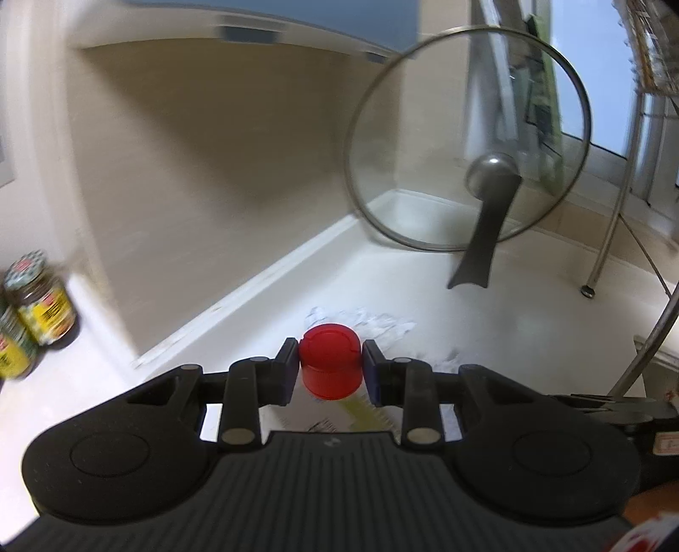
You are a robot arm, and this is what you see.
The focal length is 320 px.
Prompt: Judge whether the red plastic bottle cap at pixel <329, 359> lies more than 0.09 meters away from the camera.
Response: yes

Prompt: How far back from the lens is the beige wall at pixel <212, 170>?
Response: 0.203 meters

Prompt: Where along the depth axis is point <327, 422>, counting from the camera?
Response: 0.199 meters

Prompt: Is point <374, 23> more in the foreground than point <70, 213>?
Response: no

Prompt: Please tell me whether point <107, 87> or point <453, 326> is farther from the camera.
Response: point <453, 326>

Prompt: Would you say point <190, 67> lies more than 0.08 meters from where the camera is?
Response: yes

